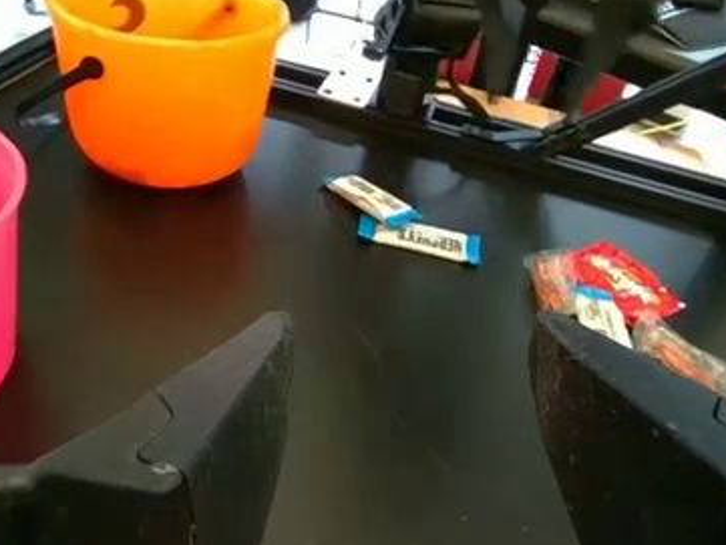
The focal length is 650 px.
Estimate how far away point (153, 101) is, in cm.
43.9
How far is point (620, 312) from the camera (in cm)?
47.0
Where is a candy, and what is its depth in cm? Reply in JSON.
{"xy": [443, 244], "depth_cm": 51.1}
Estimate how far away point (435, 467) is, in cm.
35.4
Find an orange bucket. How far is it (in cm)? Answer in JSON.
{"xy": [139, 91], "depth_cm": 43.3}
